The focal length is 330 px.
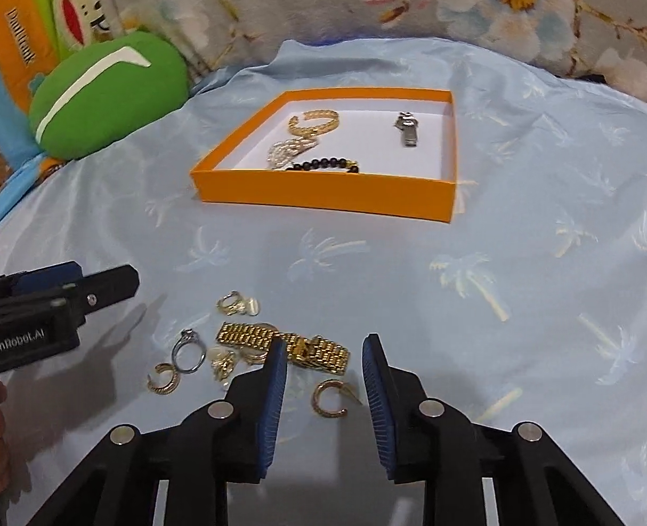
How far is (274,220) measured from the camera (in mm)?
237

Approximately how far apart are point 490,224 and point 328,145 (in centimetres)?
17.9

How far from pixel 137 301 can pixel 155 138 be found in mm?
329

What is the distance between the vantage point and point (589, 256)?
16.7 cm

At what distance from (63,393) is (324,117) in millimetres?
367

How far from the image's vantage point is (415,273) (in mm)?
183

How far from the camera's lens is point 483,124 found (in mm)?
305

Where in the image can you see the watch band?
[291,341]

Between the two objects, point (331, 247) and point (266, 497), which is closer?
point (266, 497)

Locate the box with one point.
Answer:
(328, 193)

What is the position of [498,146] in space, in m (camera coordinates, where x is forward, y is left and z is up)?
(0.271, -0.168, 0.112)

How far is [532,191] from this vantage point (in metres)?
0.22

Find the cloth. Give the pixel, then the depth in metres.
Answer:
(562,281), 0.160 metres

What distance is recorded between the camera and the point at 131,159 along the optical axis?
0.39 meters

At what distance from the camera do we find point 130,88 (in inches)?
18.83

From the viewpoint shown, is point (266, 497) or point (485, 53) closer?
point (266, 497)

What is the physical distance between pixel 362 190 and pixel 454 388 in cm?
13.7

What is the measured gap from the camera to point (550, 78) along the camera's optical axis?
1.084 ft

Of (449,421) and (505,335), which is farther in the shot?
(505,335)

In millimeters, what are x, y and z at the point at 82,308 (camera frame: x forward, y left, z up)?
(122, 111, -21)
